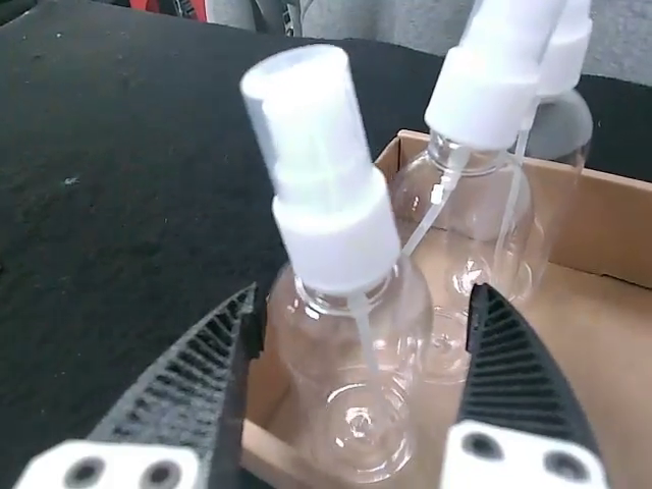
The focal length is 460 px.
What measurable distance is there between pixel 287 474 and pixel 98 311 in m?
0.151

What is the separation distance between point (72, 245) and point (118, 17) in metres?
0.369

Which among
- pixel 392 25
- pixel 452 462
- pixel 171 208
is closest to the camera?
pixel 452 462

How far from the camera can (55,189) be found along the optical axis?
1.027 feet

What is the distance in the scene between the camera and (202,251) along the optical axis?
261 millimetres

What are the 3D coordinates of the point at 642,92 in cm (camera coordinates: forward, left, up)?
(32.6, -22.7, 10.4)

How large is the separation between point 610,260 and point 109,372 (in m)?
0.232

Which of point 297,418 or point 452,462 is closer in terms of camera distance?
point 452,462

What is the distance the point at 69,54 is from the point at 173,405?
50.1 centimetres

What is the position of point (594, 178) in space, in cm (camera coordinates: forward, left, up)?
(18.6, -11.0, 2.4)

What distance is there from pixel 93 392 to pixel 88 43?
420 millimetres

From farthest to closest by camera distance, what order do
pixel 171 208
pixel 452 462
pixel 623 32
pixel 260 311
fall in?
pixel 623 32 → pixel 171 208 → pixel 260 311 → pixel 452 462

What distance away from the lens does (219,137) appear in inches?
13.44

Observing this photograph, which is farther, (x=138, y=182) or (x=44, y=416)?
(x=138, y=182)

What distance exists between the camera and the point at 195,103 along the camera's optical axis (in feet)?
1.246

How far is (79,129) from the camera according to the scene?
368 mm

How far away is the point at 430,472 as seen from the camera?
0.567 ft

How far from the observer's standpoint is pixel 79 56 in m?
0.469

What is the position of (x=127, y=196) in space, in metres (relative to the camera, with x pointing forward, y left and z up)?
(0.301, 0.126, 0.028)

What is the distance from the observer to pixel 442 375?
0.195m

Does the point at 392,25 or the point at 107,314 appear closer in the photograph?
the point at 107,314

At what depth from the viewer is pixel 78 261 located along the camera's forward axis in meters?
0.262

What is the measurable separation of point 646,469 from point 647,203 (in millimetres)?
100
